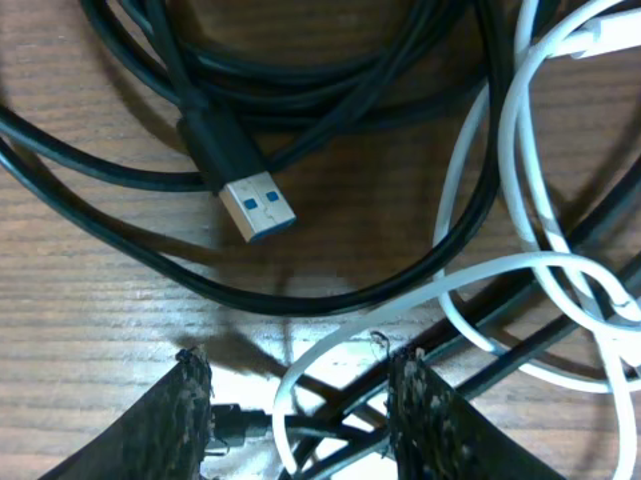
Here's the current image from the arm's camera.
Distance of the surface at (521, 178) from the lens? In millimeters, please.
110
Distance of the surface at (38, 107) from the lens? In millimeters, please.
109
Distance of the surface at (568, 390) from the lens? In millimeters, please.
124
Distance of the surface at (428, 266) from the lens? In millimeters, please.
104
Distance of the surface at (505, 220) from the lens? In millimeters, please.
114
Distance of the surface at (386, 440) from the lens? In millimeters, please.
123
